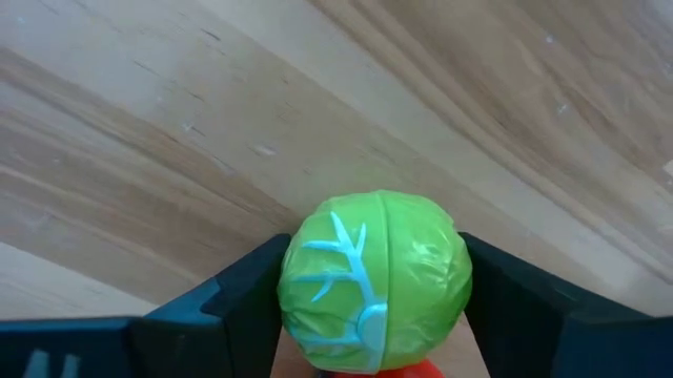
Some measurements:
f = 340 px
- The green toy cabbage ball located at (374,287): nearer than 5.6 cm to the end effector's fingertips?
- Yes
